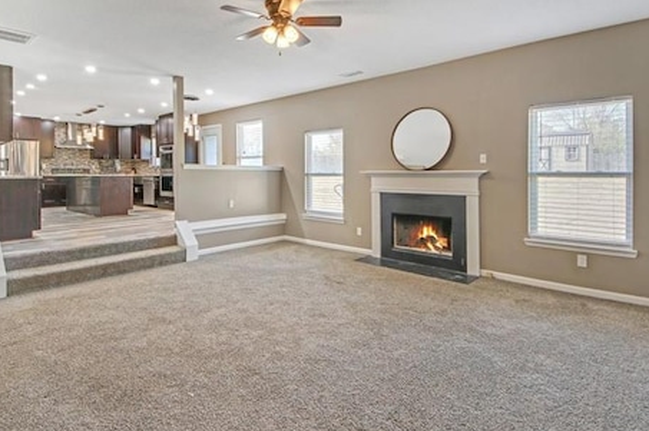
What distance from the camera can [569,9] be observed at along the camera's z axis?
10.6 ft

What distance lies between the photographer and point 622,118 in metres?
3.68

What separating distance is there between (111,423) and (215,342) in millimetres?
958

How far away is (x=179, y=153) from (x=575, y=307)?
17.0 feet

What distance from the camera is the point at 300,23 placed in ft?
9.54

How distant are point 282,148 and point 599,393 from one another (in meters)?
5.70

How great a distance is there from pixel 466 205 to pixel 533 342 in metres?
2.11

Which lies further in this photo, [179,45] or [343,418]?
[179,45]

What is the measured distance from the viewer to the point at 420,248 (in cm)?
531

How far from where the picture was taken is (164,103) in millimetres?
7709

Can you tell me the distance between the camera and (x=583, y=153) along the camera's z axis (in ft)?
12.9

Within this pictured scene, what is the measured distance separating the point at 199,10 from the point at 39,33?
1864 mm

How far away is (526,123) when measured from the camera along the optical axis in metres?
4.22

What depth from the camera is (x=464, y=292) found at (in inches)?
161

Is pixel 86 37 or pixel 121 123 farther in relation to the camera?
pixel 121 123

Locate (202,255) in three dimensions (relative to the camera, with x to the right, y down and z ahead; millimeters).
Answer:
(-1813, 577, 5721)

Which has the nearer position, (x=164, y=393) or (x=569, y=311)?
(x=164, y=393)

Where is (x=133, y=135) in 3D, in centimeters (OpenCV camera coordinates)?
(-552, -235, 1086)

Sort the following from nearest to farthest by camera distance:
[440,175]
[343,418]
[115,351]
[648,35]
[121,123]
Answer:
[343,418]
[115,351]
[648,35]
[440,175]
[121,123]

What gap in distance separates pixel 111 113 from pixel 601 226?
31.8 feet

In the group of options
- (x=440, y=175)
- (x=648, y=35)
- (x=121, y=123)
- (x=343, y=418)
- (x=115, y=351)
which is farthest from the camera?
(x=121, y=123)

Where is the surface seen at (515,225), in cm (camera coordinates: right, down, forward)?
(216, 10, 441)

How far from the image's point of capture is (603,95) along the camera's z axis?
3703mm
